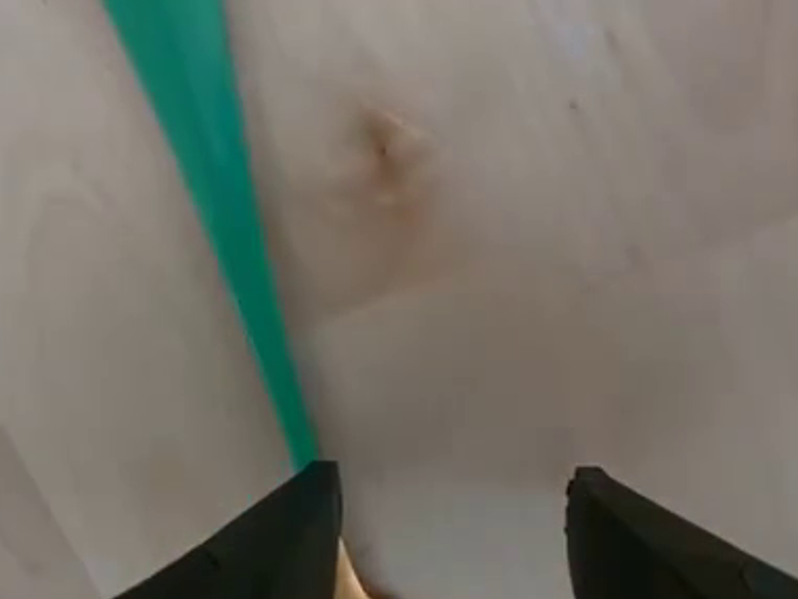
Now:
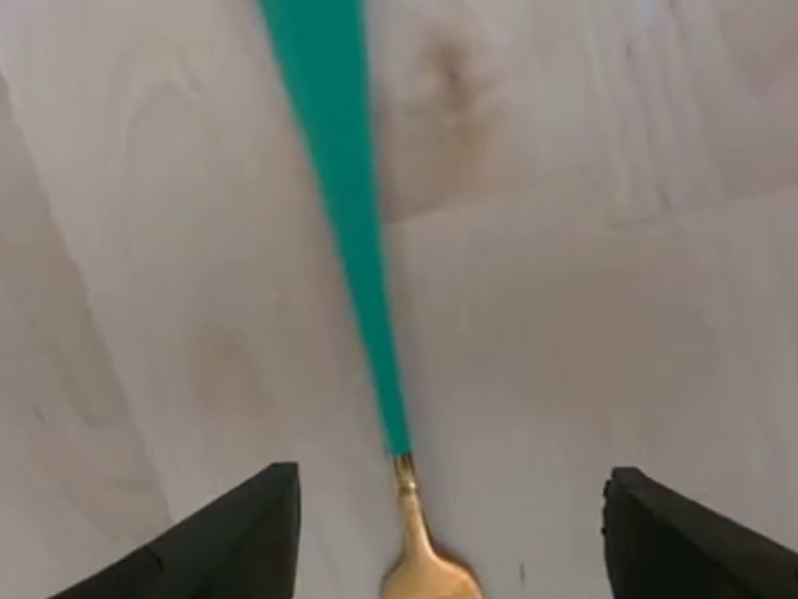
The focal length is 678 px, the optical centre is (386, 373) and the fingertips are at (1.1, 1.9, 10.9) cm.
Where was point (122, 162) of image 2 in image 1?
[22, 281]
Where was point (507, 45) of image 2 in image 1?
[438, 108]
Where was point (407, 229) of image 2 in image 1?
[342, 319]
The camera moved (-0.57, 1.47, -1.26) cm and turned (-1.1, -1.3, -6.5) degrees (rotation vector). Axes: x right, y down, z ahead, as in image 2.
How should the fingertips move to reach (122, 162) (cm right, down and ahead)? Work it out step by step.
Same point in image 1: (22, 281)
Lens distortion: small
Corrected for the turn = (22, 281) rotated by (1.1, 1.3, 6.5) degrees = (54, 229)
Parallax in x = 54 - 122 = -68 px
Pixels from centre = 54 - 386 = -332 px
Depth = (focal length × move right - pixels from centre × move ahead) / parallax = (678 × (-0.57) - (-332) × (-1.26)) / (-68) = (-386.46 - 418.32) / (-68) = -804.78 / (-68) = 11.8 cm
Right of the camera = (x - centre x) × depth / focal length = (122 - 386) × 11.8 / 678 = -4.6 cm
Down from the camera = (y - centre y) × depth / focal length = (162 - 373) × 11.8 / 678 = -3.7 cm
From the fingertips = (right, down, depth) - fingertips = (-4.6, -3.7, 11.8) - (1.1, 1.9, 10.9) = (-5.7, -5.6, 0.9) cm
Between the fingers? no
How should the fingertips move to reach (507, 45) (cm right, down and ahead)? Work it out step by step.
Same point in image 1: (438, 108)
Lens distortion: small
Corrected for the turn = (438, 108) rotated by (1.1, 1.3, 6.5) degrees = (485, 101)
Parallax in y = 101 - 45 = 56 px
Pixels from centre = 101 - 373 = -272 px
Depth = (focal length × move down - pixels from centre × move ahead) / parallax = (678 × 1.47 - (-272) × (-1.26)) / 56 = (996.66 - 342.72) / 56 = 653.94 / 56 = 11.7 cm
Right of the camera = (x - centre x) × depth / focal length = (507 - 386) × 11.7 / 678 = 2.1 cm
Down from the camera = (y - centre y) × depth / focal length = (45 - 373) × 11.7 / 678 = -5.7 cm
From the fingertips = (right, down, depth) - fingertips = (2.1, -5.7, 11.7) - (1.1, 1.9, 10.9) = (1.0, -7.6, 0.8) cm
Between the fingers? no
